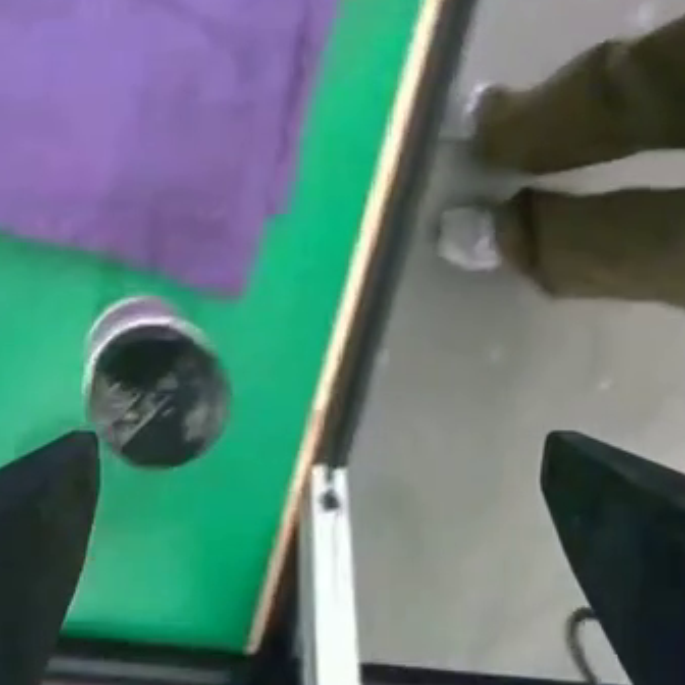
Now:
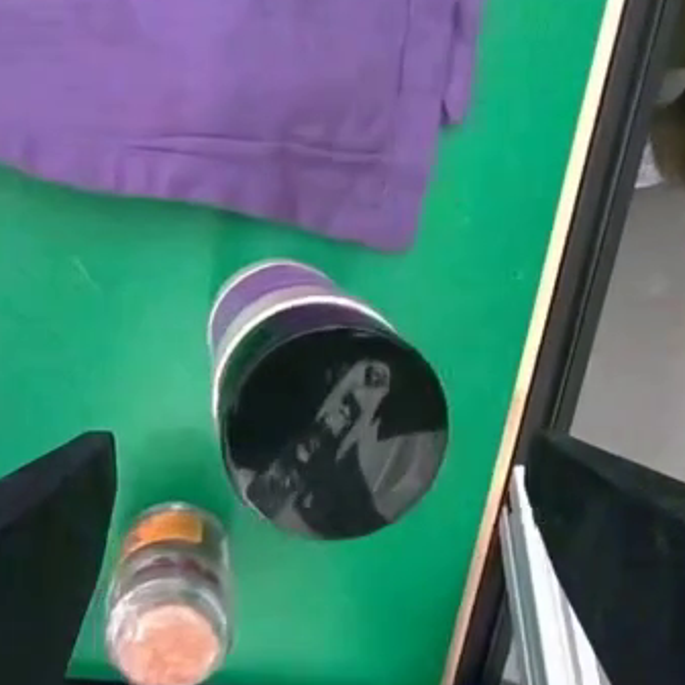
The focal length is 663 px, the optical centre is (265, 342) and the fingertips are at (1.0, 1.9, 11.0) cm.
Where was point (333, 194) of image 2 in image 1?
[189, 253]
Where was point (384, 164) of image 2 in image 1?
[226, 235]
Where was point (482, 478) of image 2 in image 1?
[283, 477]
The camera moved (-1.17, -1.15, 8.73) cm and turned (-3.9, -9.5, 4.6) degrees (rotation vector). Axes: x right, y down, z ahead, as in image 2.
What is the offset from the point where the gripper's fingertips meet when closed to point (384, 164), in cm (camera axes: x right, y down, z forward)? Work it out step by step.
In image 1: (226, 235)
Lens distortion: small
Corrected for the turn = (226, 235) rotated by (3.9, 9.5, -4.6) degrees = (326, 187)
Parallax in x = 326 - 384 = -58 px
Pixels from centre = 326 - 265 = 61 px
Depth = (focal length * move right - pixels from centre * move ahead) / parallax = (663 * (-1.17) - 61 * 8.73) / (-58) = (-775.71 - 532.53) / (-58) = -1308.24 / (-58) = 22.6 cm
Right of the camera = (x - centre x) * depth / focal length = (384 - 265) * 22.6 / 663 = 4.1 cm
Down from the camera = (y - centre y) * depth / focal length = (164 - 342) * 22.6 / 663 = -6.1 cm
Offset = (right, down, depth) - fingertips = (4.1, -6.1, 22.6) - (1.0, 1.9, 11.0) = (3.1, -8.0, 11.6) cm
Would the fingertips close on that exact spot? no
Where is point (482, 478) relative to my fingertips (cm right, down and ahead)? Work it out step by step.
In image 1: (283, 477)
Lens distortion: small
Corrected for the turn = (283, 477) rotated by (3.9, 9.5, -4.6) degrees = (403, 426)
Parallax in x = 403 - 482 = -79 px
Pixels from centre = 403 - 265 = 138 px
Depth = (focal length * move right - pixels from centre * move ahead) / parallax = (663 * (-1.17) - 138 * 8.73) / (-79) = (-775.71 - 1204.74) / (-79) = -1980.45 / (-79) = 25.1 cm
Right of the camera = (x - centre x) * depth / focal length = (482 - 265) * 25.1 / 663 = 8.2 cm
Down from the camera = (y - centre y) * depth / focal length = (478 - 342) * 25.1 / 663 = 5.1 cm
Offset = (right, down, depth) - fingertips = (8.2, 5.1, 25.1) - (1.0, 1.9, 11.0) = (7.2, 3.2, 14.1) cm
Would the fingertips close on that exact spot? no
